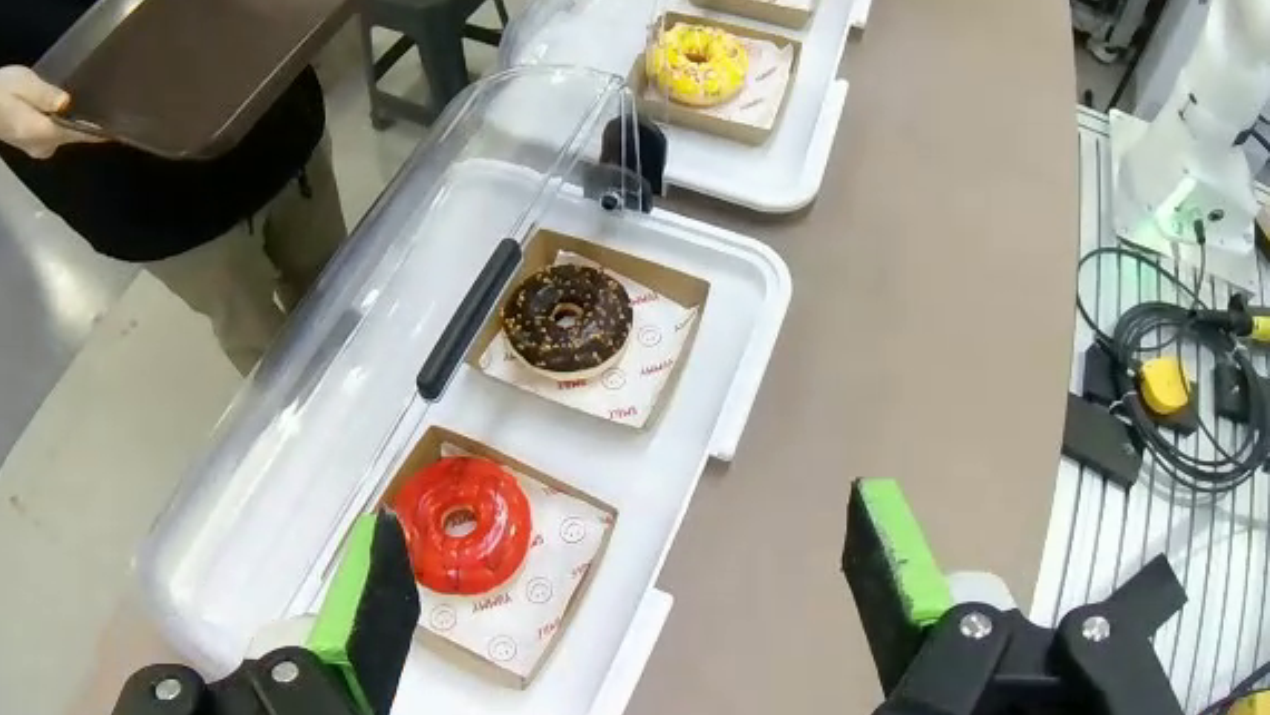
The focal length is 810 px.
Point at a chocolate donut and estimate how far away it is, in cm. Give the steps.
Location: (569, 312)
Endpoints: (502, 319), (631, 319)
Size in the image = 631 - 502 = 129 px
True size ≈ 9.6 cm
Depth = focal length * true size / size in the image = 810 * 9.6 / 129 = 60.3 cm
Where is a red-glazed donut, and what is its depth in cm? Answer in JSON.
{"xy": [460, 486], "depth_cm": 52.0}
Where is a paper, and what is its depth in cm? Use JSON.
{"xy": [624, 395], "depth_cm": 58.1}
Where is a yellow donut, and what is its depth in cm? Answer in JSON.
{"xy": [698, 63], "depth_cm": 79.6}
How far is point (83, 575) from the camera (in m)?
1.376
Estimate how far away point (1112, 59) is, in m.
2.372
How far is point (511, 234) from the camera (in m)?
0.650
